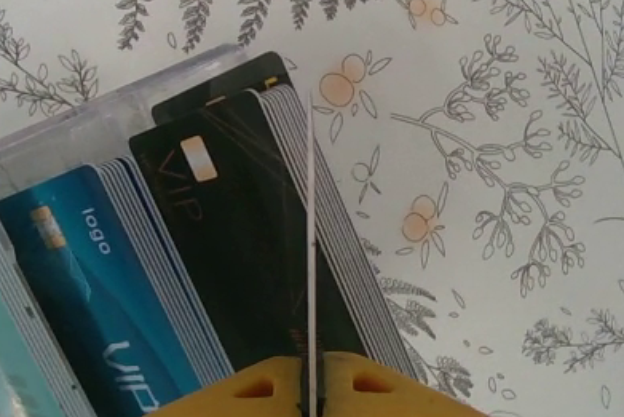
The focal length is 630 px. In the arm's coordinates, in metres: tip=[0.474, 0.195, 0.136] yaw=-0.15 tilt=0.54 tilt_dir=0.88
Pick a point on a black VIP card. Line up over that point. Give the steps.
Black VIP card: at (224, 194)
Where the gripper would land: (236, 301)
Gap right in the image ≈ -0.004 m
Gap up in the image ≈ 0.026 m
Image right, in the arm's axes = (cos(yaw), sin(yaw)) = (cos(-0.15), sin(-0.15)) = (0.989, -0.149)
Image up, in the arm's axes = (-sin(yaw), cos(yaw)) = (0.149, 0.989)
Move = gap right × image right + gap up × image up = -0.004 × (0.989, -0.149) + 0.026 × (0.149, 0.989) = (0.000, 0.026) m
Goal = tip + move = (0.474, 0.195) + (0.000, 0.026) = (0.474, 0.221) m
Length of the move = √(0.000² + 0.026²) = 0.026 m
Lined up before the move (within 0.02 m)? 0.026 ≥ 0.02, so no
